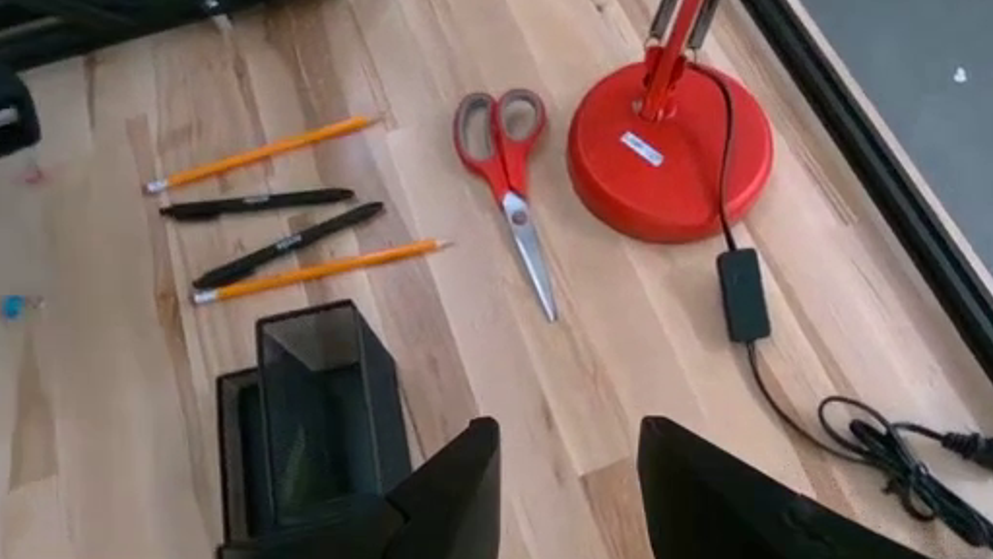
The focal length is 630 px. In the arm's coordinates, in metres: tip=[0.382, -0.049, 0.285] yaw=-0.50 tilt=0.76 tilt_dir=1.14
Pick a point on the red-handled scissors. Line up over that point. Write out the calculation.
Red-handled scissors: at (499, 123)
Spot straight below the gripper: (564, 555)
Gap right in the image ~ -0.043 m
Gap up in the image ~ 0.306 m
Image right, in the arm's axes = (cos(yaw), sin(yaw)) = (cos(-0.50), sin(-0.50)) = (0.878, -0.479)
Image up, in the arm's axes = (-sin(yaw), cos(yaw)) = (0.479, 0.878)
Move = gap right * image right + gap up * image up = -0.043 * (0.878, -0.479) + 0.306 * (0.479, 0.878) = (0.109, 0.289) m
Goal = tip + move = (0.382, -0.049) + (0.109, 0.289) = (0.491, 0.240) m
Length of the move = sqrt(0.109**2 + 0.289**2) = 0.309 m
Lined up before moving (within 0.02 m)? 0.309 >= 0.02, so no
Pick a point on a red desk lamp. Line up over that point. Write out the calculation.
Red desk lamp: at (654, 119)
Spot straight below the gripper: (564, 555)
Gap right in the image ~ 0.070 m
Gap up in the image ~ 0.295 m
Image right, in the arm's axes = (cos(yaw), sin(yaw)) = (cos(-0.50), sin(-0.50)) = (0.878, -0.479)
Image up, in the arm's axes = (-sin(yaw), cos(yaw)) = (0.479, 0.878)
Move = gap right * image right + gap up * image up = 0.070 * (0.878, -0.479) + 0.295 * (0.479, 0.878) = (0.203, 0.225) m
Goal = tip + move = (0.382, -0.049) + (0.203, 0.225) = (0.585, 0.176) m
Length of the move = sqrt(0.203**2 + 0.225**2) = 0.303 m
Lined up before moving (within 0.02 m)? 0.303 >= 0.02, so no
